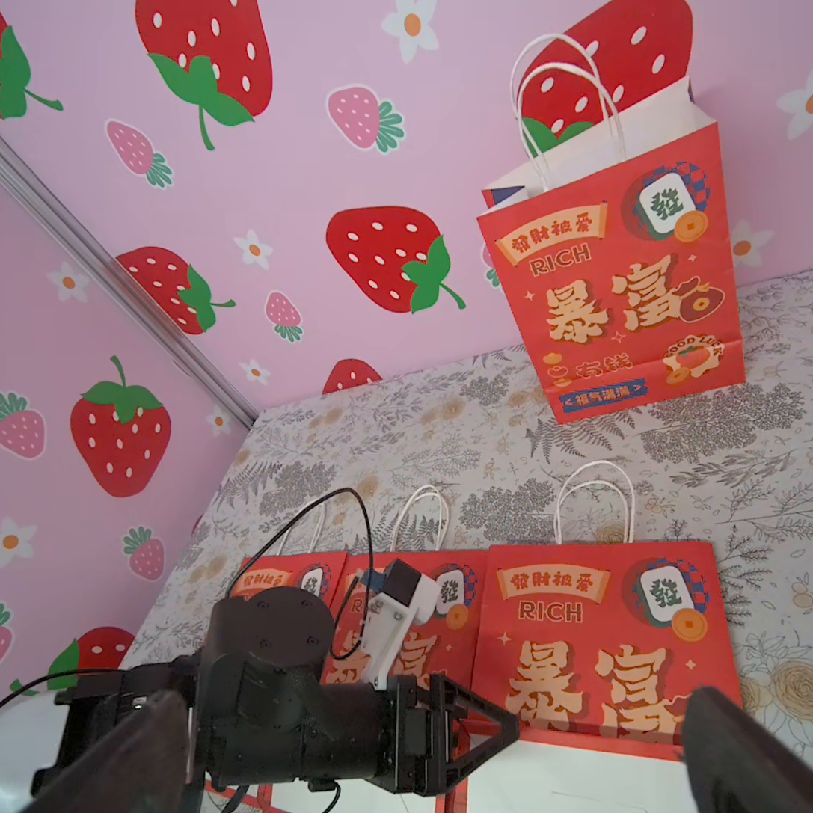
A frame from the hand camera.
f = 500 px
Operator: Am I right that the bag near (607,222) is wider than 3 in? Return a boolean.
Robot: True
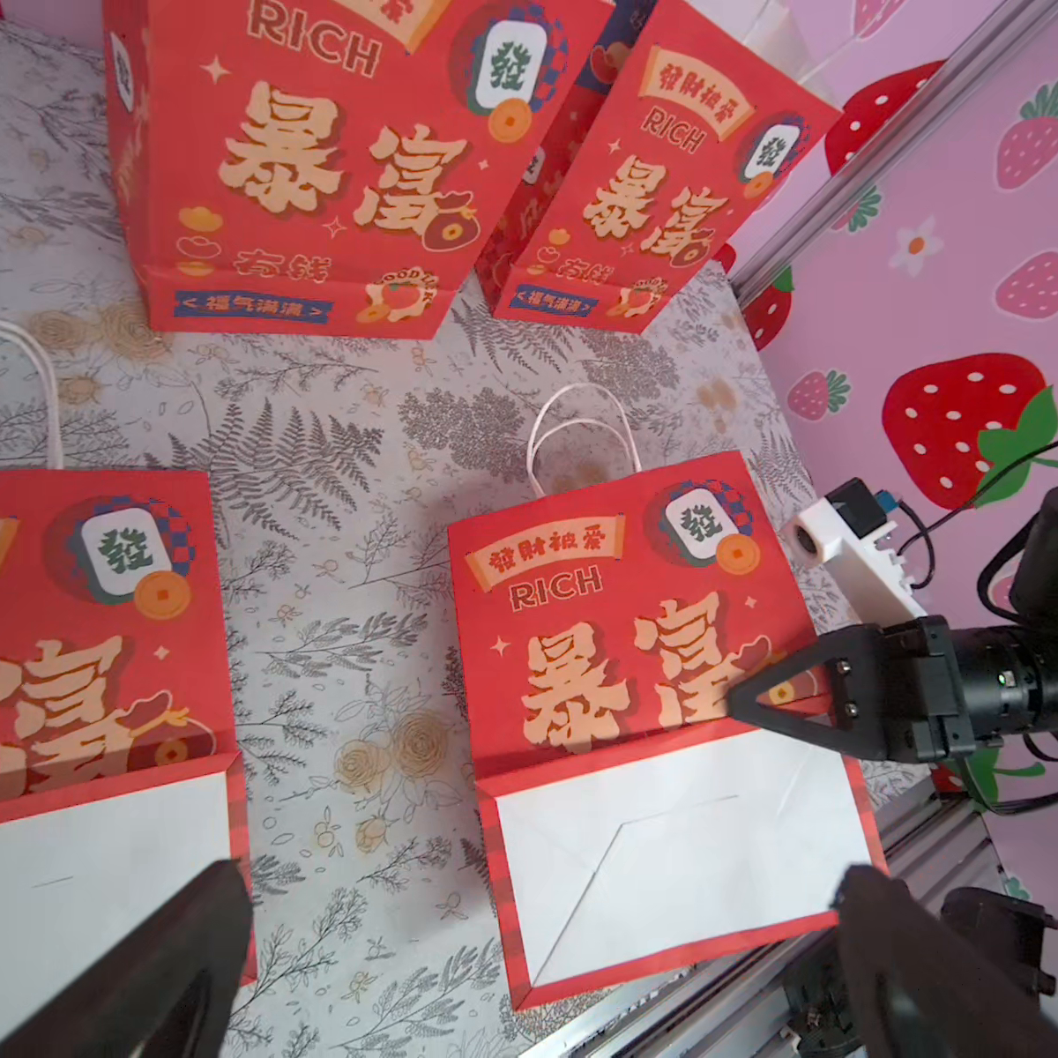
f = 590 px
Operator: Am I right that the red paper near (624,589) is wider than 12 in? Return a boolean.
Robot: False
